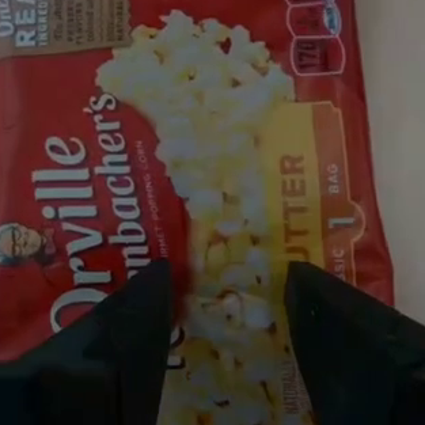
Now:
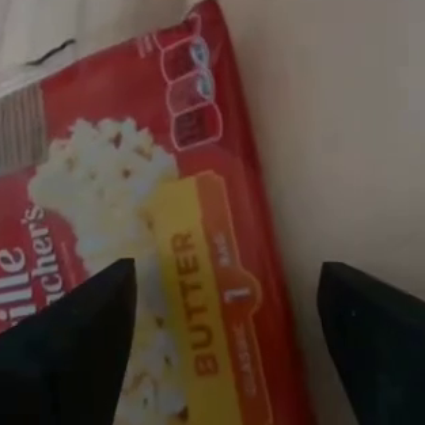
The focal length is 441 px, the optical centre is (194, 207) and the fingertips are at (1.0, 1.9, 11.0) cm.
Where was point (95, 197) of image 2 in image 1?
[191, 100]
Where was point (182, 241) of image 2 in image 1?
[291, 163]
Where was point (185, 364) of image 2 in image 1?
[276, 286]
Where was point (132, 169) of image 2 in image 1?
[242, 79]
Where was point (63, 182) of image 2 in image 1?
[148, 75]
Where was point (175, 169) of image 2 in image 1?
[292, 91]
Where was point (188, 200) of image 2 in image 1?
[302, 125]
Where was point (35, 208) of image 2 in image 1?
[105, 97]
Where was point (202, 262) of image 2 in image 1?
[310, 188]
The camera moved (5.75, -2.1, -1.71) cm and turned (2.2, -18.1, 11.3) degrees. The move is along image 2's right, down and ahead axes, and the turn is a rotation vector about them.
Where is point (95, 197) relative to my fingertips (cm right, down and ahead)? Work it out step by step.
Same point in image 1: (191, 100)
Lens distortion: small
Corrected for the turn = (191, 100) rotated by (-2.2, 18.1, -11.3) degrees = (313, 102)
Disparity in x = 313 - 95 = 218 px
Pixels from centre = 313 - 194 = 119 px
Depth = (focal length · move right - pixels from centre · move ahead) / disparity = (441 · 5.75 - 119 · (-1.71)) / 218 = (2535.75 - (-203.49)) / 218 = 2739.24 / 218 = 12.6 cm
Right of the camera = (x - centre x) · depth / focal length = (95 - 194) · 12.6 / 441 = -2.8 cm
Down from the camera = (y - centre y) · depth / focal length = (197 - 207) · 12.6 / 441 = -0.3 cm
Offset = (right, down, depth) - fingertips = (-2.8, -0.3, 12.6) - (1.0, 1.9, 11.0) = (-3.8, -2.2, 1.6) cm
Between the fingers? no
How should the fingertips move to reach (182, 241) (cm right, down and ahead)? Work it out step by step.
Same point in image 1: (291, 163)
Lens distortion: small
Corrected for the turn = (291, 163) rotated by (-2.2, 18.1, -11.3) degrees = (441, 140)
Disparity in x = 441 - 182 = 259 px
Pixels from centre = 441 - 194 = 247 px
Depth = (focal length · move right - pixels from centre · move ahead) / disparity = (441 · 5.75 - 247 · (-1.71)) / 259 = (2535.75 - (-422.37)) / 259 = 2958.12 / 259 = 11.4 cm
Right of the camera = (x - centre x) · depth / focal length = (182 - 194) · 11.4 / 441 = -0.3 cm
Down from the camera = (y - centre y) · depth / focal length = (241 - 207) · 11.4 / 441 = 0.9 cm
Offset = (right, down, depth) - fingertips = (-0.3, 0.9, 11.4) - (1.0, 1.9, 11.0) = (-1.3, -1.0, 0.4) cm
Between the fingers? maybe
